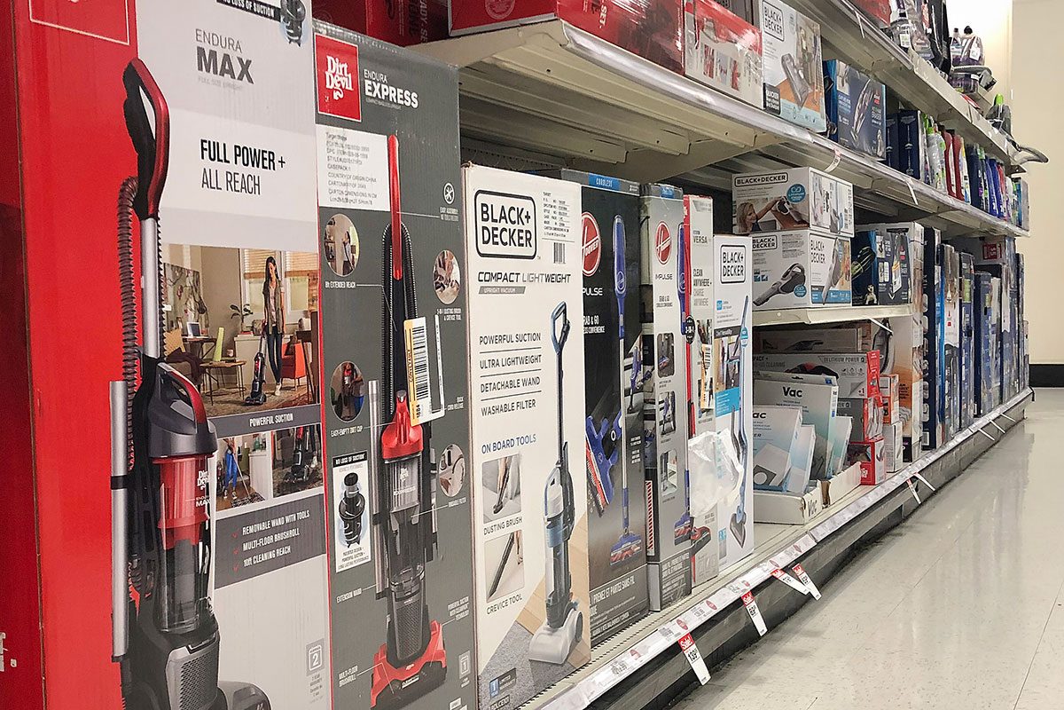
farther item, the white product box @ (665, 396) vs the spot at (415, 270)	The white product box @ (665, 396)
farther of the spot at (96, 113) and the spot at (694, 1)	The spot at (694, 1)
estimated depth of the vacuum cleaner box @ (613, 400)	2.40 m
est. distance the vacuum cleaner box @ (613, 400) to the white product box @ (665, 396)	0.18 m
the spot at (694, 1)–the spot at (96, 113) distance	1.23 m
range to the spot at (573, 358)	2.27 m
